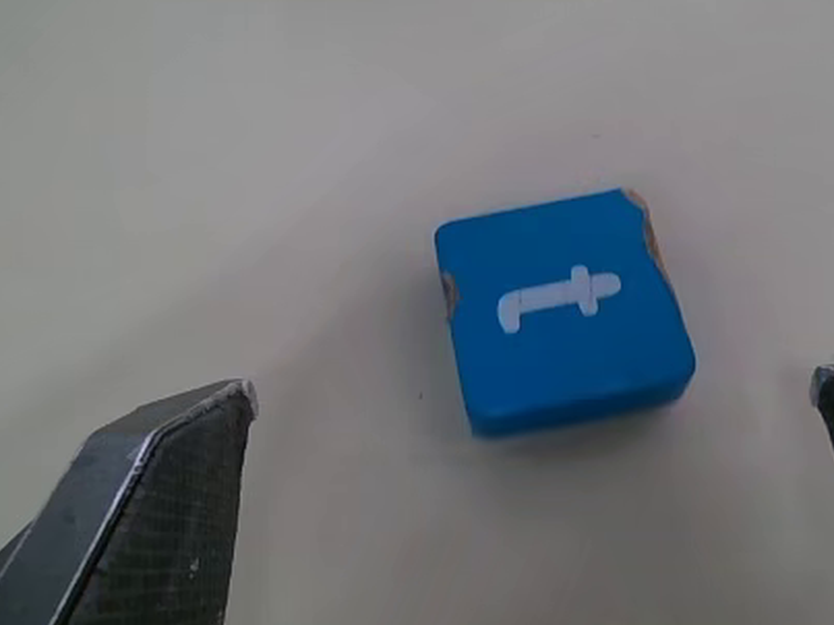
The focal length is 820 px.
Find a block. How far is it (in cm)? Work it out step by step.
Pixel: (563, 309)
Opposite edges: (449, 333), (673, 291)
Size in pixels = sqrt((673 - 449)^2 + (333 - 291)^2) = 228 px
True size: about 2.9 cm
Distance = focal length * true size / size in pixels = 820 * 2.9 / 228 = 10.4 cm
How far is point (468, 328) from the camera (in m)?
0.105
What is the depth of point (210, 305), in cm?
12.2
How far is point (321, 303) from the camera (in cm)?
12.1
